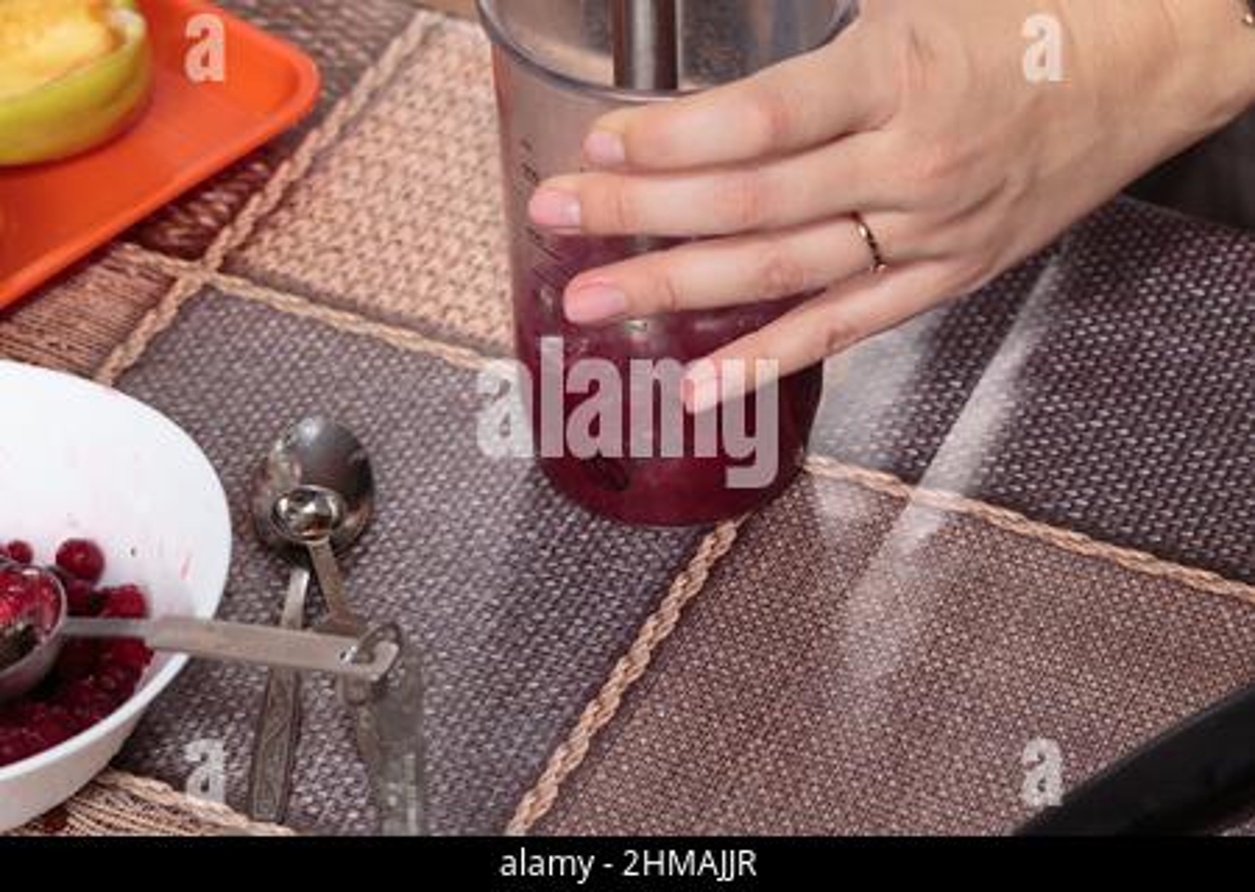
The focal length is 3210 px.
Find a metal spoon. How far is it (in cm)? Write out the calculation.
Position in the image: (333, 525)
Edges: (266, 820), (324, 419)
Span in the image = sqrt((324 - 266)**2 + (820 - 419)**2) = 405 px
Actual span ~ 12.0 cm
Distance = focal length * actual span / span in the image = 3210 * 12.0 / 405 = 95.1 cm
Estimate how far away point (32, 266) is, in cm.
103.2
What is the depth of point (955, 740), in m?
0.90
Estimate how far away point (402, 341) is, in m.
1.02
